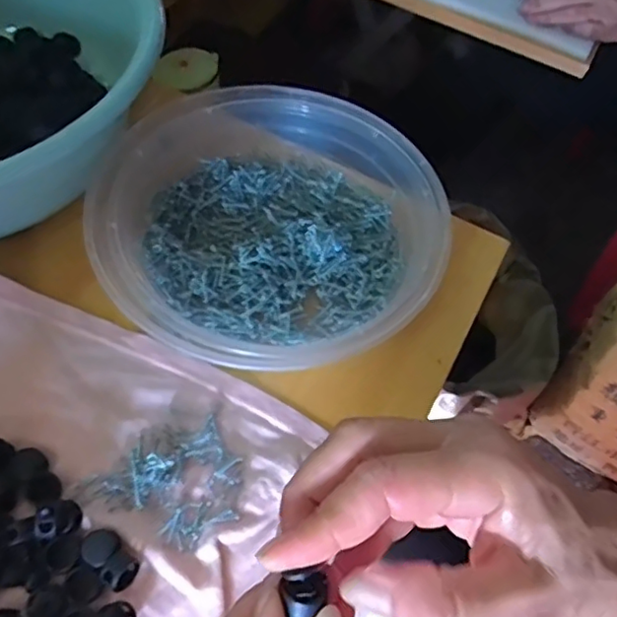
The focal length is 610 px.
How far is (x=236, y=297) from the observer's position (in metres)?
0.379

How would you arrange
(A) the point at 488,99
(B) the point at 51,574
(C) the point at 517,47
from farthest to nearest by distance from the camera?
(A) the point at 488,99, (C) the point at 517,47, (B) the point at 51,574

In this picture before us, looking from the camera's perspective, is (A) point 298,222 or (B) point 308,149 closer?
(A) point 298,222

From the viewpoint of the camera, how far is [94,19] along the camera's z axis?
47.9 centimetres

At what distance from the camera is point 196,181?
429 mm

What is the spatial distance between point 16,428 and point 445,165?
42.86 inches

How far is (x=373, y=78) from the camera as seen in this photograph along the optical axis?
1.177 m

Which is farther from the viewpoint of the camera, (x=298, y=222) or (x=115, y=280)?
(x=298, y=222)

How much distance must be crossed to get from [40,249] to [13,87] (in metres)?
0.122

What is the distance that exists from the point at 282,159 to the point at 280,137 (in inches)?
0.82

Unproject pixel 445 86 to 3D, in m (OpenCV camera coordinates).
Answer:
(0.249, -0.405, 1.112)

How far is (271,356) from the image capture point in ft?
1.188

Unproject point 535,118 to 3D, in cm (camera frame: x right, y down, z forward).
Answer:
(39.2, -32.7, 105.2)

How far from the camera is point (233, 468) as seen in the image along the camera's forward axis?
1.106 ft

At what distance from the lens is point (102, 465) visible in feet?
1.071

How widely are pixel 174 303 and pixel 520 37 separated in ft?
1.647

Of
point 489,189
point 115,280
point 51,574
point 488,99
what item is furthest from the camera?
point 489,189

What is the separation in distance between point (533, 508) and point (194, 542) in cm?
18.0

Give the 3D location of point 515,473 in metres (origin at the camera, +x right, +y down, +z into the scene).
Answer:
(0.068, 0.054, 0.200)

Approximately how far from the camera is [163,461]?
320mm

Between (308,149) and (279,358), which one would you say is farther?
(308,149)

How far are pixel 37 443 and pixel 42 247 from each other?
0.142 m

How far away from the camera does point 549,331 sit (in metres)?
0.782
